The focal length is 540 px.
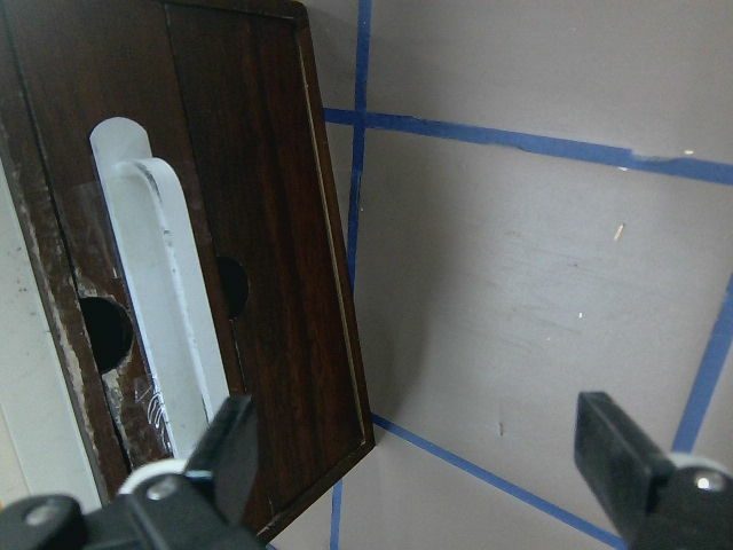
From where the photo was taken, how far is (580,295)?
12.14 inches

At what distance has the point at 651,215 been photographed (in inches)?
10.85

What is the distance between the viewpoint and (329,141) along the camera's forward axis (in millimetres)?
380

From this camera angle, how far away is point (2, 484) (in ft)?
0.760

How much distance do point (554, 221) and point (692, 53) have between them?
103mm

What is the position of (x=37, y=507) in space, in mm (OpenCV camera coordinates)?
(-58, 40, 92)

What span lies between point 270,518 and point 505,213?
0.247m

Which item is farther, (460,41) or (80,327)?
(460,41)

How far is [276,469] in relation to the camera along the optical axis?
1.156 ft

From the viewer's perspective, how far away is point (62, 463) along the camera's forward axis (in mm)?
250

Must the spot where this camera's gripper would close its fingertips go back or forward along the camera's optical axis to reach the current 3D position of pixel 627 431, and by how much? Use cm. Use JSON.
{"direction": "back", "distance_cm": 3.9}

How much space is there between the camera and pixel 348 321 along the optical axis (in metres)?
0.403

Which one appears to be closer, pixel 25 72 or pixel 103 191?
pixel 25 72

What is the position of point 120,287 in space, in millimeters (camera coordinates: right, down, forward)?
(-127, 7, 266)

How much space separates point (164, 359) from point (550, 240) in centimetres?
22.2

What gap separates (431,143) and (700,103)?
0.146m

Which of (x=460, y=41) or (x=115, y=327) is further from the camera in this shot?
(x=460, y=41)

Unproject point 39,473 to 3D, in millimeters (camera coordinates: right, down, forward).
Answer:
(-153, 92, 243)

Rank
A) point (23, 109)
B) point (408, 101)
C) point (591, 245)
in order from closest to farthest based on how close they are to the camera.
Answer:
1. point (23, 109)
2. point (591, 245)
3. point (408, 101)

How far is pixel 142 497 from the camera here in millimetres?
95

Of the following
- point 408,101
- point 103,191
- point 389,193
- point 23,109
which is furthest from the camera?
point 389,193

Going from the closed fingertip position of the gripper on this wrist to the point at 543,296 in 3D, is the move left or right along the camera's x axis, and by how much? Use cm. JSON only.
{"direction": "right", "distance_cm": 8.9}

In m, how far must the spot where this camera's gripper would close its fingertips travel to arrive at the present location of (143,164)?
0.174

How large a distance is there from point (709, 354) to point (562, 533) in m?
0.163

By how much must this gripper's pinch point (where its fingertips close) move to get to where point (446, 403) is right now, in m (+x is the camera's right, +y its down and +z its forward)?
(0.039, 0.056, 0.228)

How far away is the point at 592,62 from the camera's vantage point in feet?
0.892

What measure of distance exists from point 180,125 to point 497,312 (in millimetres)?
218
